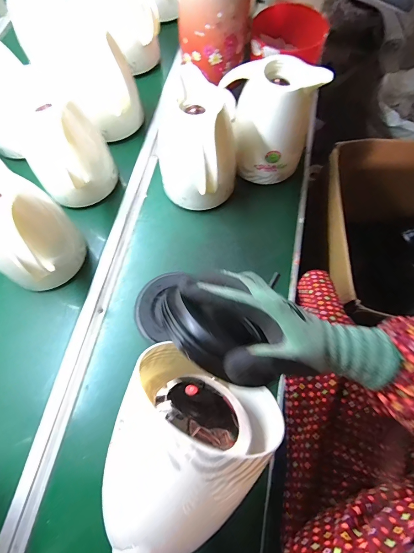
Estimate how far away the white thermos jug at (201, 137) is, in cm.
59.7
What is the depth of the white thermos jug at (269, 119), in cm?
62.6
